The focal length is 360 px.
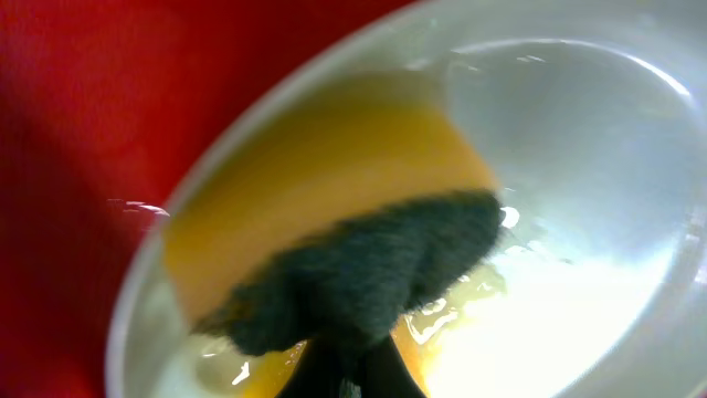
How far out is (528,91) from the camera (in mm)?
79

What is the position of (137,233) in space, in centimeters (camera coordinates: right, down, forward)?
(-4.5, 0.7, 7.4)

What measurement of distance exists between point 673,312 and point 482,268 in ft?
0.258

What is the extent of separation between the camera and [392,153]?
0.253 ft

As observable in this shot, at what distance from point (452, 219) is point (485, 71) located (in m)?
0.034

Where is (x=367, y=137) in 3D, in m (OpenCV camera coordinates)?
(0.003, -0.013, 0.076)

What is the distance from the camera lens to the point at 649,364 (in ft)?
0.420

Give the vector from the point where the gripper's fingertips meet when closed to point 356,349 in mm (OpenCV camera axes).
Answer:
(1, -5, -26)

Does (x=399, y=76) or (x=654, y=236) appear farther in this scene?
(x=654, y=236)

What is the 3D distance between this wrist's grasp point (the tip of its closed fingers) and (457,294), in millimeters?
33

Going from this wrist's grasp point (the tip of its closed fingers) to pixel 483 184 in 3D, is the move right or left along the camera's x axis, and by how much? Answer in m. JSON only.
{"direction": "right", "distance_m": 0.033}

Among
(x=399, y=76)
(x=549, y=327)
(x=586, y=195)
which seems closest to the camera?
(x=399, y=76)

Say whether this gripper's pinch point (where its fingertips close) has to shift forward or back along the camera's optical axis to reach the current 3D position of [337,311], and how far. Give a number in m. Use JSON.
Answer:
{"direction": "back", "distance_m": 0.023}

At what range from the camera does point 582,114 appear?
8.4 cm

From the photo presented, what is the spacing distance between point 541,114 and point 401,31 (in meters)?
0.040

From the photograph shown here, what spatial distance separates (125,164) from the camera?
0.068m

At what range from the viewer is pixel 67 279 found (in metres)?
0.075

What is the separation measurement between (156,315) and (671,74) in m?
0.132

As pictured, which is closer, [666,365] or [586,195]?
[586,195]

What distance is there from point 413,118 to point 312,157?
0.076 feet

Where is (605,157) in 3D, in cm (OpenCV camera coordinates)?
(6.5, -1.1, 9.2)

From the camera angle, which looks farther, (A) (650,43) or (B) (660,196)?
(B) (660,196)

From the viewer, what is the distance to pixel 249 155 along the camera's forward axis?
7.3cm

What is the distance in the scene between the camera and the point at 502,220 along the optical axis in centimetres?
9.5

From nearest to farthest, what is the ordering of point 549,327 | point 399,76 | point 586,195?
point 399,76, point 586,195, point 549,327

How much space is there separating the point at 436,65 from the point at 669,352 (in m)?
0.136

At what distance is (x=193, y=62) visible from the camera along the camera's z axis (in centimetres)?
6.4
